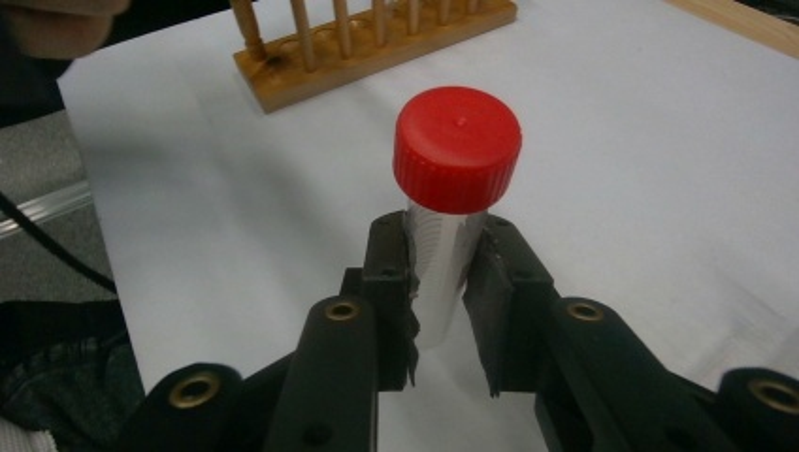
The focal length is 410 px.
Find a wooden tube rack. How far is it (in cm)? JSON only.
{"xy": [293, 68], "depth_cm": 31.3}
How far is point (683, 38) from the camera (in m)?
0.346
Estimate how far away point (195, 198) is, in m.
0.258
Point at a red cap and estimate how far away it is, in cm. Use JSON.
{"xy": [458, 132], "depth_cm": 5.3}
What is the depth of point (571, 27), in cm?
36.1
